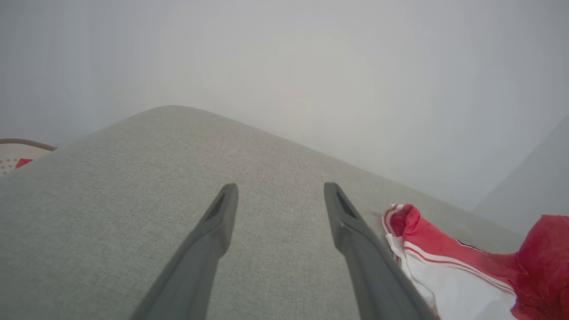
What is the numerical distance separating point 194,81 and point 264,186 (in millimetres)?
492

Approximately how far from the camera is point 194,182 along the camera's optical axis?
10.80 inches

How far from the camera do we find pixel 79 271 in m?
0.17

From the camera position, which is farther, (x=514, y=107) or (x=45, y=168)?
(x=514, y=107)

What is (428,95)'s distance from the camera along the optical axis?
587 mm

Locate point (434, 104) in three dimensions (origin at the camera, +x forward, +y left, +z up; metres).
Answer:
(0.597, -0.421, 0.138)

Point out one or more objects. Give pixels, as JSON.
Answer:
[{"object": "garment", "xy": [449, 270]}]

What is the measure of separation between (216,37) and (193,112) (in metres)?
0.27

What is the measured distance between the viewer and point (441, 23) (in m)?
0.50

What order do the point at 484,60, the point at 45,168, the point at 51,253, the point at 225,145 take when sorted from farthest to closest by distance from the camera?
1. the point at 484,60
2. the point at 225,145
3. the point at 45,168
4. the point at 51,253

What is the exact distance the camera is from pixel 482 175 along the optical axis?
687mm

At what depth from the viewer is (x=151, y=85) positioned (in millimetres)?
657

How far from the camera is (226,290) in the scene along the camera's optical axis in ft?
0.61

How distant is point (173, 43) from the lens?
59.7 cm

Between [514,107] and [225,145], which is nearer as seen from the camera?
[225,145]

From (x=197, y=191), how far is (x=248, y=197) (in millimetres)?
62

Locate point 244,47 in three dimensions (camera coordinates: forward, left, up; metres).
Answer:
(0.585, 0.105, 0.288)

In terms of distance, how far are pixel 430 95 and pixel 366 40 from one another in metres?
0.24
